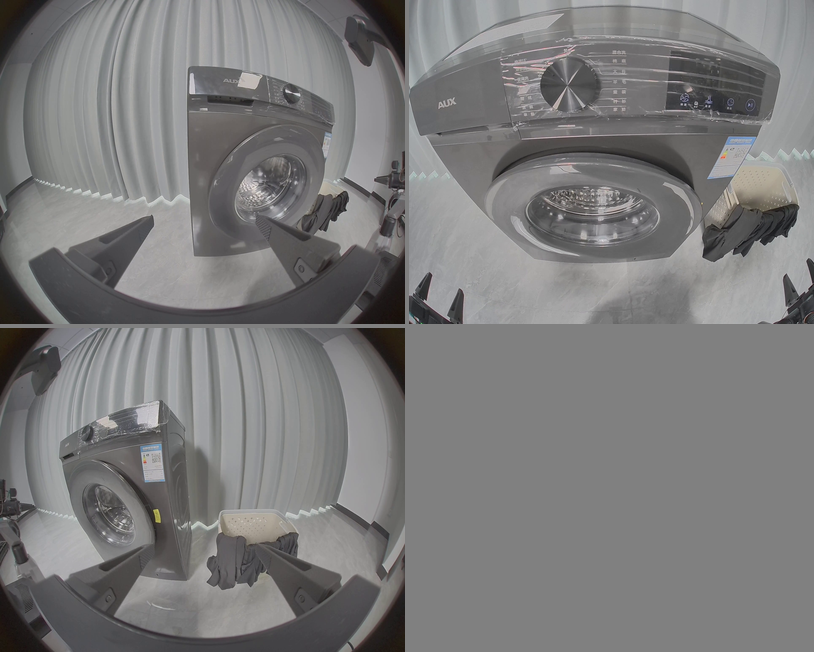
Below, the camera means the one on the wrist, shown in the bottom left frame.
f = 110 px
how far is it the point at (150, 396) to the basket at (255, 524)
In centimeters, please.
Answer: 117.5 cm
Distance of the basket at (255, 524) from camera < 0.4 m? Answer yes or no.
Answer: No
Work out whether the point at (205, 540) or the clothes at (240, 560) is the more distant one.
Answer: The point at (205, 540)
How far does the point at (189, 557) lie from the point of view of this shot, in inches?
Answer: 26.4 in
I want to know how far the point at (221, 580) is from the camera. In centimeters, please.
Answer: 43.3 cm
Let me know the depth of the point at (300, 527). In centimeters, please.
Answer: 85.7 cm
